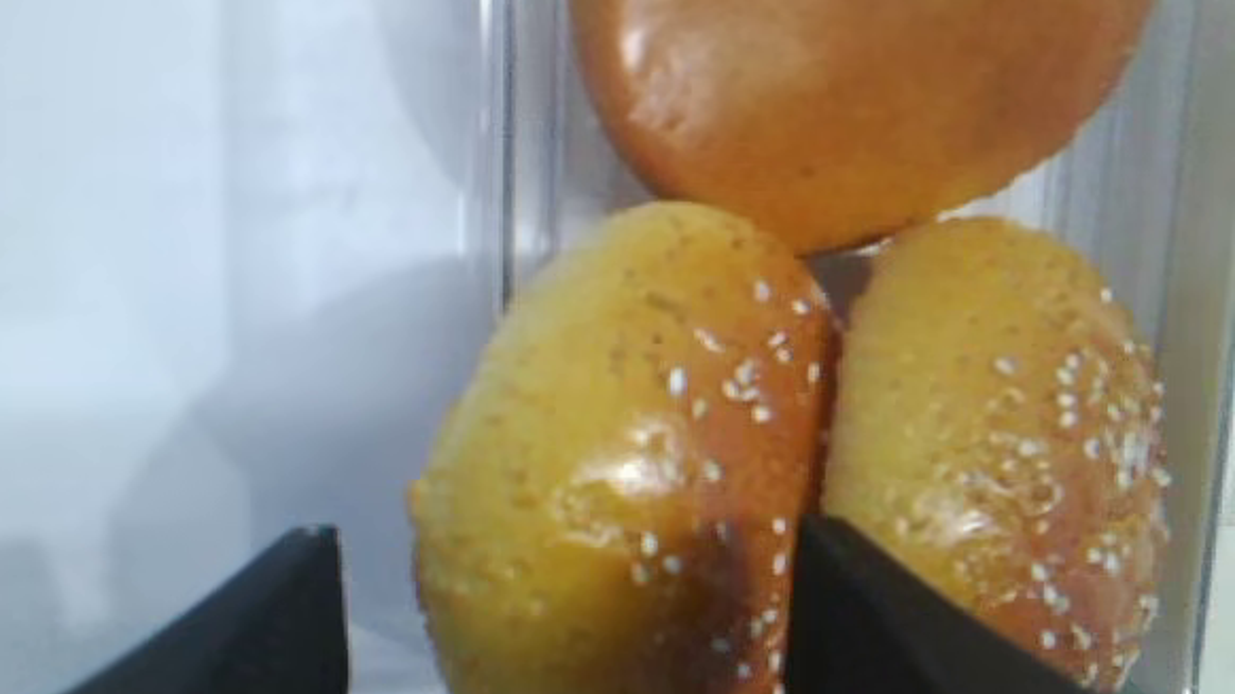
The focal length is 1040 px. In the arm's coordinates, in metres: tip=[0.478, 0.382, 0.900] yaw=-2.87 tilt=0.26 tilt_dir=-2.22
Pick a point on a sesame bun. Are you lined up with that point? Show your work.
Sesame bun: at (620, 533)
Going straight down, the gripper lands at: (567, 640)
Error right in the picture ≈ 0.006 m
Error up in the picture ≈ 0.013 m
Picture right, in the arm's axes = (cos(yaw), sin(yaw)) = (cos(-2.87), sin(-2.87)) = (-0.963, -0.268)
Picture up, in the arm's axes = (-sin(yaw), cos(yaw)) = (0.268, -0.963)
Move = error right × picture right + error up × picture up = 0.006 × (-0.963, -0.268) + 0.013 × (0.268, -0.963) = (-0.002, -0.014) m
Target = tip + move = (0.478, 0.382) + (-0.002, -0.014) = (0.476, 0.368) m
Length of the move = √((-0.002)² + (-0.014)²) = 0.014 m
Lined up (within 0.02 m)? 0.014 < 0.02, so yes
